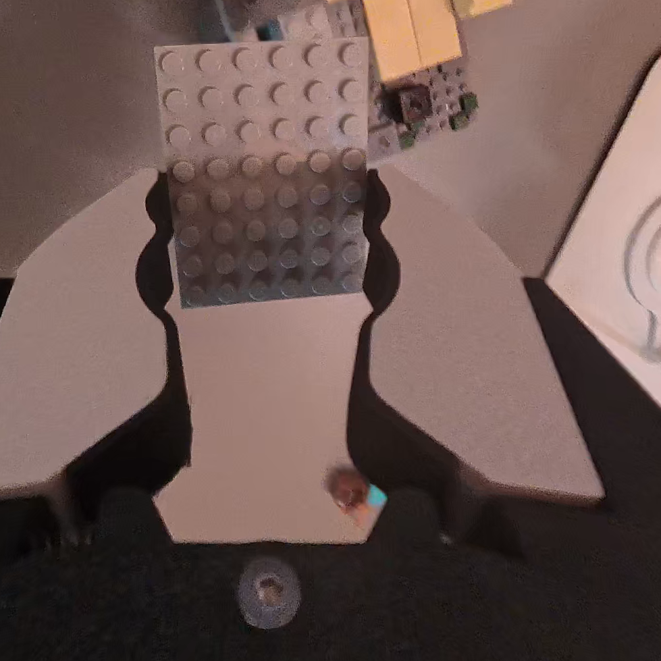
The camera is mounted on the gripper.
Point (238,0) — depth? About 5.9 inches
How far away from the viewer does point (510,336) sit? About 3.4 inches
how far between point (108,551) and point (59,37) About 9.5 inches
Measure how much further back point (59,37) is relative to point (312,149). About 3.5 inches
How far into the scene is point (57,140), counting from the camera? About 9.1 inches
